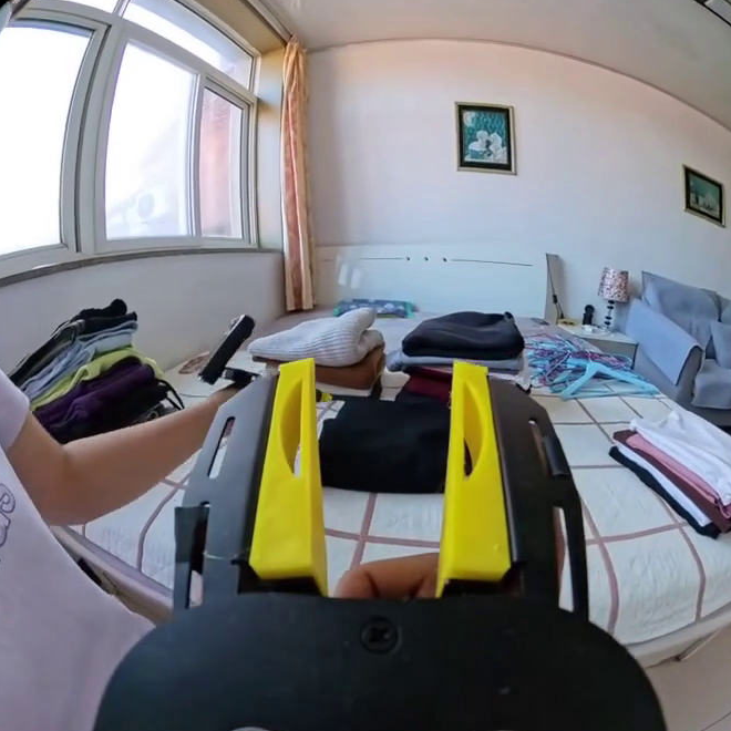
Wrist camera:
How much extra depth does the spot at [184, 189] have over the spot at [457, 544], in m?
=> 1.38 m
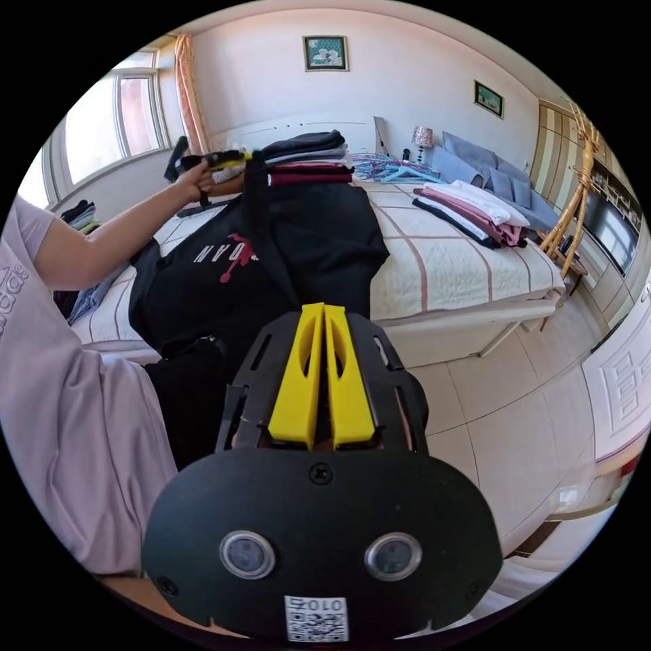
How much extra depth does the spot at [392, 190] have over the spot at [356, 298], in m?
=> 0.30 m
